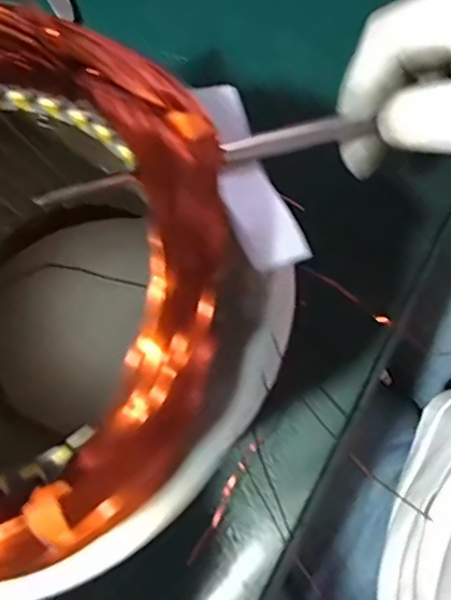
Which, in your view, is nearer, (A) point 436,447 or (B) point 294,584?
(A) point 436,447

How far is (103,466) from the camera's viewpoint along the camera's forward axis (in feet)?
0.468

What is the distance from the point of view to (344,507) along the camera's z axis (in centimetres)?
45.7

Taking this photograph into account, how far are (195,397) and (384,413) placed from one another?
1.336 ft

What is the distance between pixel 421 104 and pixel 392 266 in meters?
0.132

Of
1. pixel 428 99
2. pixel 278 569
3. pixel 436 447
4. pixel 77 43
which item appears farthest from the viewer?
pixel 436 447

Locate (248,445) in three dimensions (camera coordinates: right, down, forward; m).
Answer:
(0.012, 0.070, 0.306)

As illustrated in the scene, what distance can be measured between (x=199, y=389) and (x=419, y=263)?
0.597 ft

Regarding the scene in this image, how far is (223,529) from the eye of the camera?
0.306 metres

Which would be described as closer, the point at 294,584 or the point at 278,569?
the point at 278,569

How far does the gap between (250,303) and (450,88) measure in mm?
92

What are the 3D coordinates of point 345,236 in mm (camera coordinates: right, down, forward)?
(60, -32, 297)

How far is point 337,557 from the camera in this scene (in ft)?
1.500

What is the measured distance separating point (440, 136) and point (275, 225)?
65mm

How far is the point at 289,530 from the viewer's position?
0.971 feet

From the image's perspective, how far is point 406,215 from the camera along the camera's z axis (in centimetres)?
29.5

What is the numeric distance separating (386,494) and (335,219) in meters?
0.250

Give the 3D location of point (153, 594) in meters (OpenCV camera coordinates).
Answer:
(-0.051, 0.211, 0.473)

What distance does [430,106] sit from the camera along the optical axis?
0.578 feet

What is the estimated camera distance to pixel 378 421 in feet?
1.701

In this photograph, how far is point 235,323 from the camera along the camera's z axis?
16.2 centimetres

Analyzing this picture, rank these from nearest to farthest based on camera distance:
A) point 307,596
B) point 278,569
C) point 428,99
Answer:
1. point 428,99
2. point 278,569
3. point 307,596

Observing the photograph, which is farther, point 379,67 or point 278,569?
point 278,569
